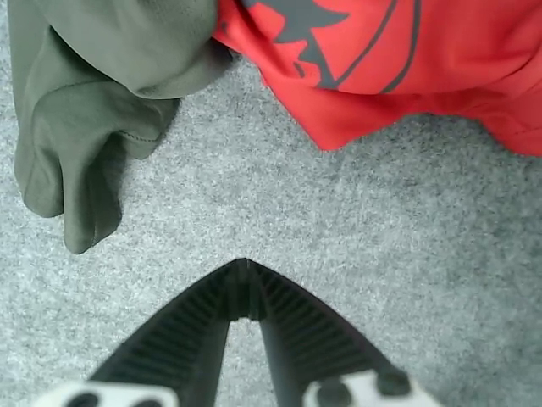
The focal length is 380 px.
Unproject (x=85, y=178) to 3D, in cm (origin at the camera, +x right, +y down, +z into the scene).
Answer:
(-9.3, -1.3, 19.3)

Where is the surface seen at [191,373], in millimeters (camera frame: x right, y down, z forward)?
(-17, 37, 83)

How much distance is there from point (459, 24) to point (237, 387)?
239 millimetres

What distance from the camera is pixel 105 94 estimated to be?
7.36 inches

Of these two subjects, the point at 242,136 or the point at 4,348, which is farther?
the point at 4,348

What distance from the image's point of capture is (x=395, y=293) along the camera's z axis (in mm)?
235

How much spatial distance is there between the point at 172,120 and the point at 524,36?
0.176m

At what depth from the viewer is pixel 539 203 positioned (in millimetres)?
219

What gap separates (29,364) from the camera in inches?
10.30

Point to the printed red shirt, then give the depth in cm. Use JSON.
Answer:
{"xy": [406, 58], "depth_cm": 16.3}

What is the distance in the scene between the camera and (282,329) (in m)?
0.099

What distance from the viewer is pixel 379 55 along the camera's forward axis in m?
0.165

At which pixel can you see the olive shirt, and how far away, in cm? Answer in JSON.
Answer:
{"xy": [84, 103], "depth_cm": 18.2}

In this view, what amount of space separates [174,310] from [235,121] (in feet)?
0.450

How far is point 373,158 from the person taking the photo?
21.9cm

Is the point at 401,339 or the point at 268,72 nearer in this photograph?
the point at 268,72

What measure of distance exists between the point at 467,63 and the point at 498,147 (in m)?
0.080

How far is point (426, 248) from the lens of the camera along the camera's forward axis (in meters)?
0.228

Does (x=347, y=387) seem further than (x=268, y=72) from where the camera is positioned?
No
